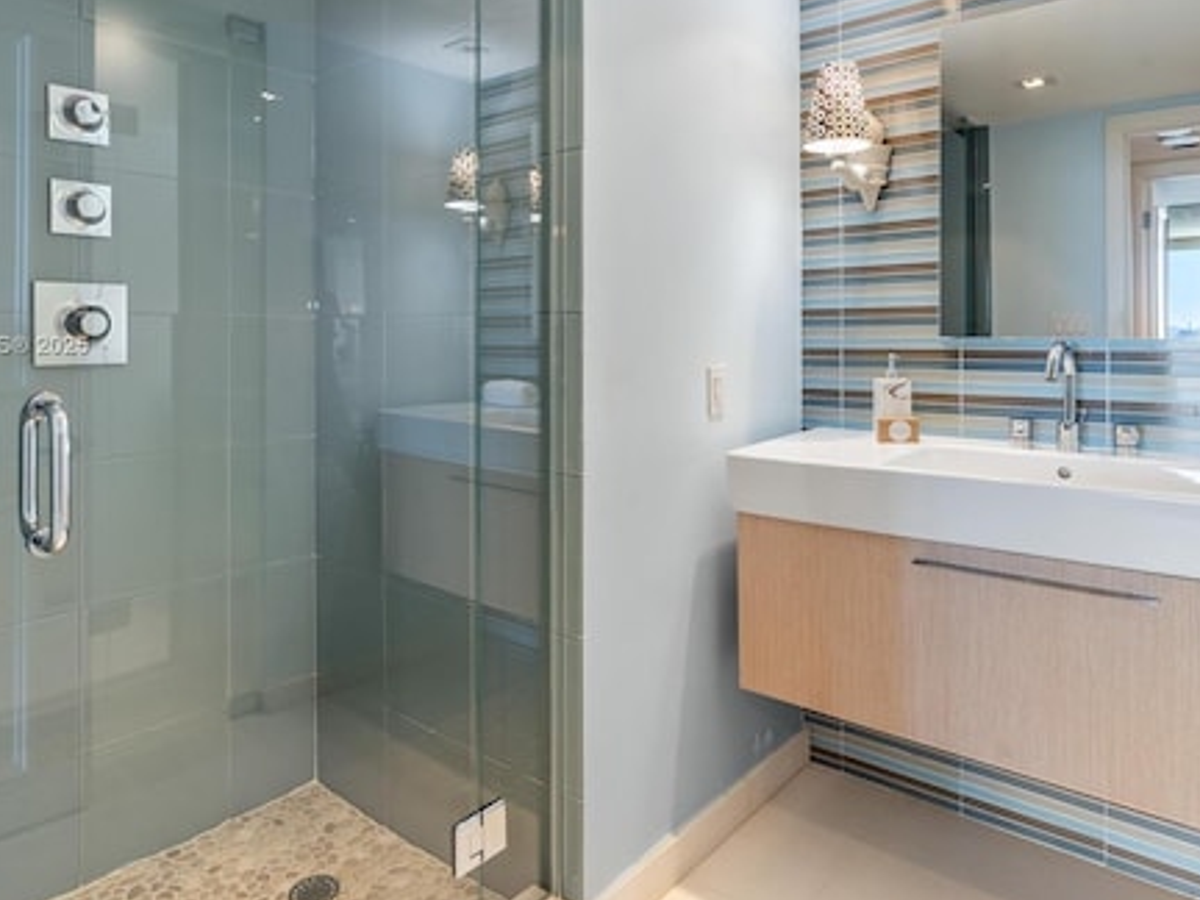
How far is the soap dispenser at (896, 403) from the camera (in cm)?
214.3
